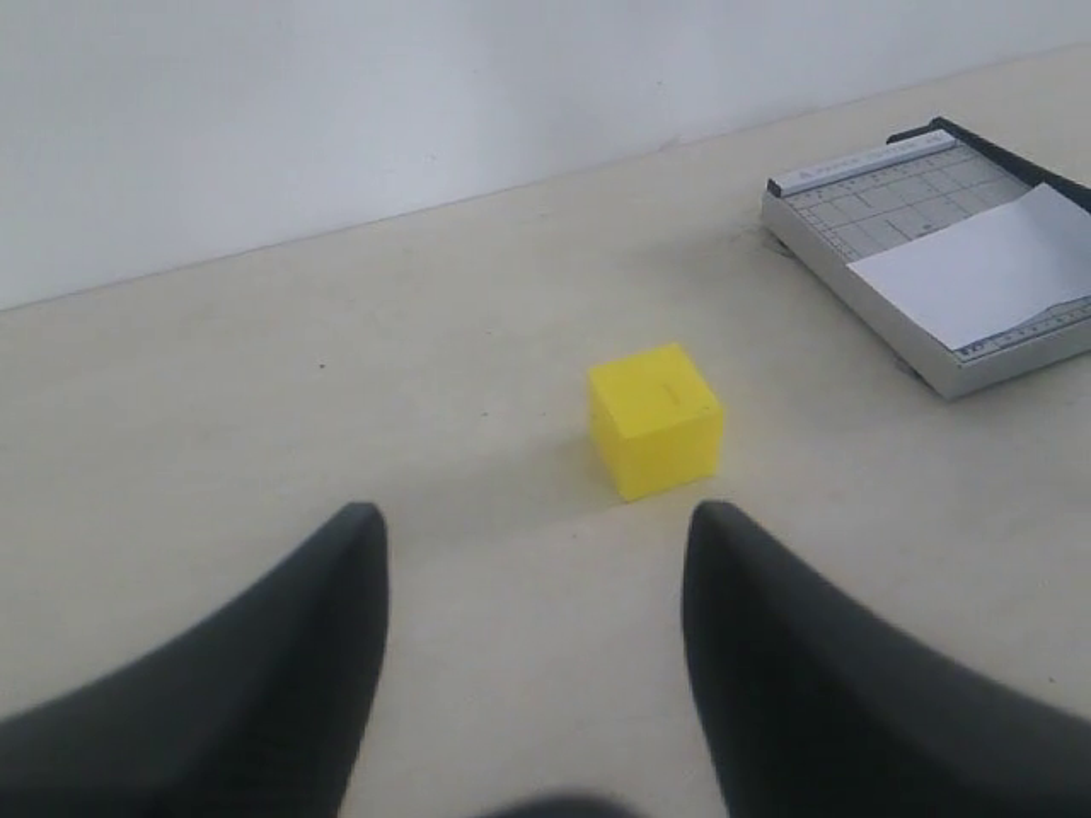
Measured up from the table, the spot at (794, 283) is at 0.0 inches.
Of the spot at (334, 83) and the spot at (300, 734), the spot at (300, 734) is higher.
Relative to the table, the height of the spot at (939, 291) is 1.5 inches.
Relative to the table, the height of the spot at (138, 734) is 13.7 inches.
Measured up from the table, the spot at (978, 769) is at 13.7 inches.
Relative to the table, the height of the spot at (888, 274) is 1.5 inches.
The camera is 16.4 inches above the table.
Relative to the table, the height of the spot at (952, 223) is 1.5 inches.
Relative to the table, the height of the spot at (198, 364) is 0.0 inches.
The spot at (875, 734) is 13.4 inches above the table.
